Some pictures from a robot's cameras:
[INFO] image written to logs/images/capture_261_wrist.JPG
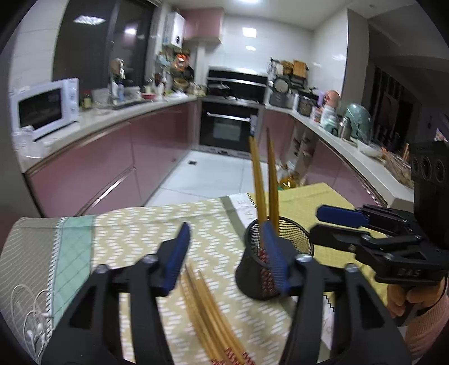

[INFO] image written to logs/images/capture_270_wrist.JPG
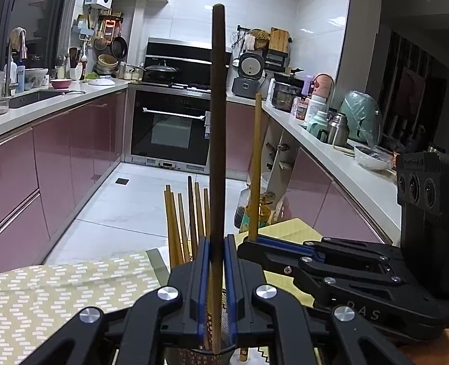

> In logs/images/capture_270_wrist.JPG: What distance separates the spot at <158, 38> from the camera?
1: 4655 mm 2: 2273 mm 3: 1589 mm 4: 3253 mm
2
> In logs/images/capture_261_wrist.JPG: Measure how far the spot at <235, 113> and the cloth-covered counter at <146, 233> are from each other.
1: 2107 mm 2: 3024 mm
1
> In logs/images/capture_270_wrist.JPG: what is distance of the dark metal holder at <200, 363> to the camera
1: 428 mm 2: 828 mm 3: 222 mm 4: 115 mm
3
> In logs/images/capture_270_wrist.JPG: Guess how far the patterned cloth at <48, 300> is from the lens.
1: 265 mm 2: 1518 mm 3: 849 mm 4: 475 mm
1
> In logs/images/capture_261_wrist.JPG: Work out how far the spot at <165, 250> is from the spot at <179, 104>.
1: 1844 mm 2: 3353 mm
1
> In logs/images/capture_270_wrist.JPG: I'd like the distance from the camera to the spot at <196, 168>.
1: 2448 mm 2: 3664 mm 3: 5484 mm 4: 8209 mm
1
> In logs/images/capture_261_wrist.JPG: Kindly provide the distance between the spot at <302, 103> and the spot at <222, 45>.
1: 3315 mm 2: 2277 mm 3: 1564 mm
3
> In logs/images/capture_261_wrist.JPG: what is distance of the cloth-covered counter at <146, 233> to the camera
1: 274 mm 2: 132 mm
1
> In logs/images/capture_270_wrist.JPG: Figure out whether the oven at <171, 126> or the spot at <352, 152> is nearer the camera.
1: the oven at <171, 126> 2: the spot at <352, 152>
2
